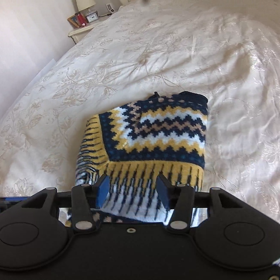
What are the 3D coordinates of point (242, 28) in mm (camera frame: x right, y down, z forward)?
(439, -470, 447)

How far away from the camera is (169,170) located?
207 millimetres

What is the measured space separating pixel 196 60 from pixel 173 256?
0.44 m

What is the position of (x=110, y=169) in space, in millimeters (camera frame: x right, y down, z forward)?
(-43, 44, 233)

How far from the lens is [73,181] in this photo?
10.89 inches

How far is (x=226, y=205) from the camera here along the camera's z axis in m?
0.07

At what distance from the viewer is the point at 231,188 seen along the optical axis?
0.20 metres

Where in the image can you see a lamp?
[85, 5]

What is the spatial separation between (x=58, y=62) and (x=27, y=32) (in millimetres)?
907

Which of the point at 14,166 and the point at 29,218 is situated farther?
the point at 14,166

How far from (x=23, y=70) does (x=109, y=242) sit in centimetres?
151.6

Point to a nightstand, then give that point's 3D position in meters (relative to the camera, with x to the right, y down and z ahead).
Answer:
[81,31], at (-0.552, -1.068, 1.222)

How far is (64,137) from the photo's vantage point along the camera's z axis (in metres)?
0.34

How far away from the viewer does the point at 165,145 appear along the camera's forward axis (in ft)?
0.75

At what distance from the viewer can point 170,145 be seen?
0.738 feet

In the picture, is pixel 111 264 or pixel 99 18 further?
pixel 99 18

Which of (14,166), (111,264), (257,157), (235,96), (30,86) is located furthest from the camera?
(30,86)

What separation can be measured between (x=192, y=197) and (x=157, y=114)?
0.20m

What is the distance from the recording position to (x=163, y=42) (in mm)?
467
